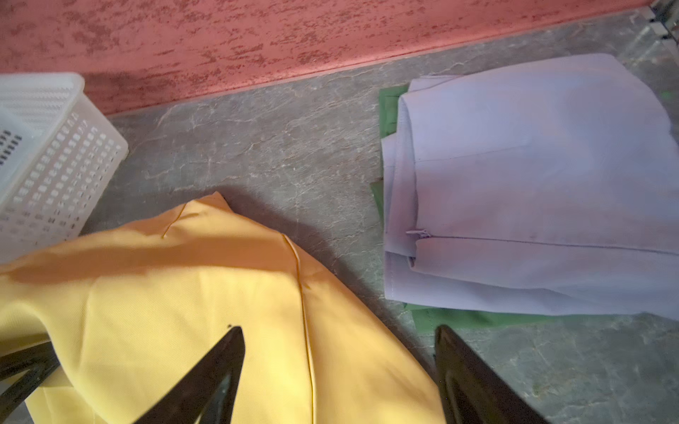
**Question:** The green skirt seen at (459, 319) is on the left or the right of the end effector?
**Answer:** Right for the green skirt seen at (459, 319).

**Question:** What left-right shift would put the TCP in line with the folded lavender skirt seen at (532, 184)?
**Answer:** Approximately 0.155 meters to the right.

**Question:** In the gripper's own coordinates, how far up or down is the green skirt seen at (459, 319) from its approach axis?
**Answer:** Go 0.085 meters down.

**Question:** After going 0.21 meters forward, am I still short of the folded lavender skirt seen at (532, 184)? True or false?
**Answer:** false

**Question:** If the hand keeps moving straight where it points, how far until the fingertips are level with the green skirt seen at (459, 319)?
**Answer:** 0.083 meters ahead.

